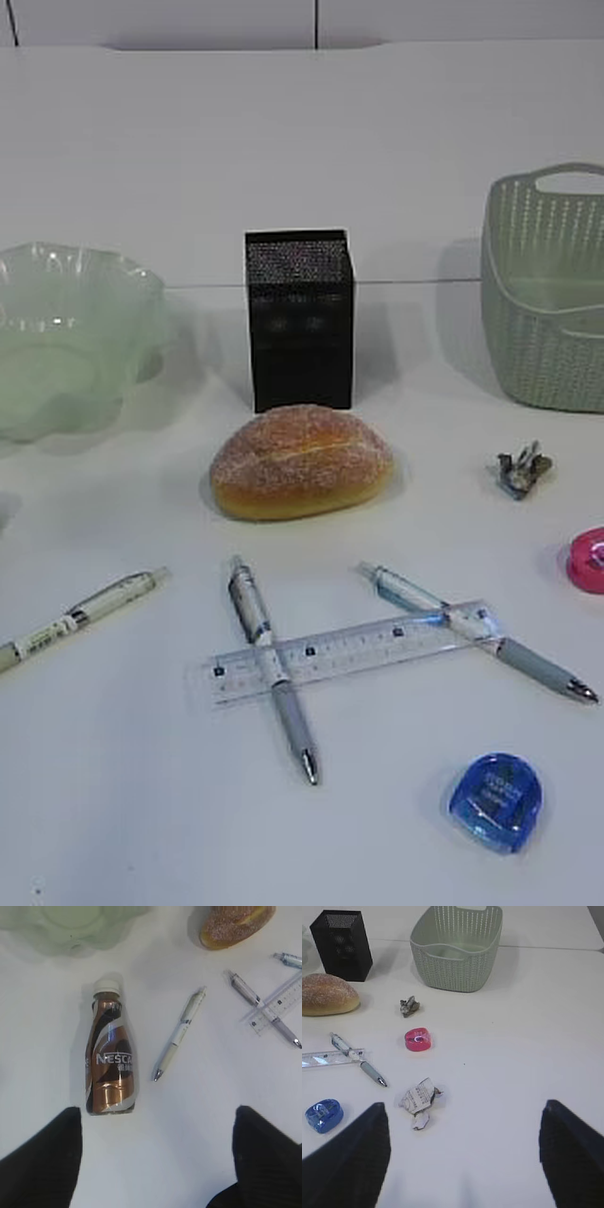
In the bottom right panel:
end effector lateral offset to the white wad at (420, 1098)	Left 5.3 cm
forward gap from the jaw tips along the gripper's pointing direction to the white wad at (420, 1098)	24.1 cm
